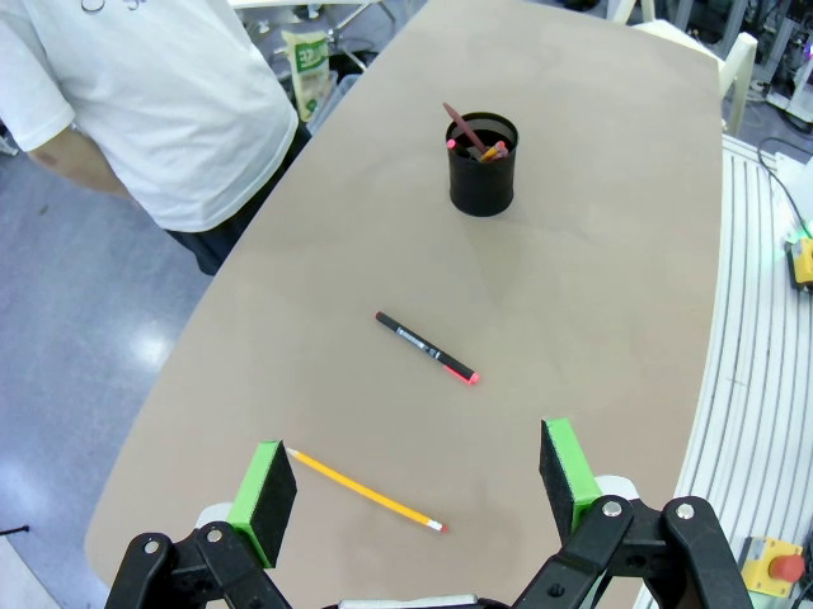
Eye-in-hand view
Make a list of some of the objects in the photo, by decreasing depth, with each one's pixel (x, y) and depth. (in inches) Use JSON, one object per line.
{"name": "white chair", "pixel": [736, 70], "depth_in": 32.4}
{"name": "black marker pen", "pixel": [450, 363], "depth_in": 18.8}
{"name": "yellow pencil", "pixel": [333, 475], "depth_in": 17.6}

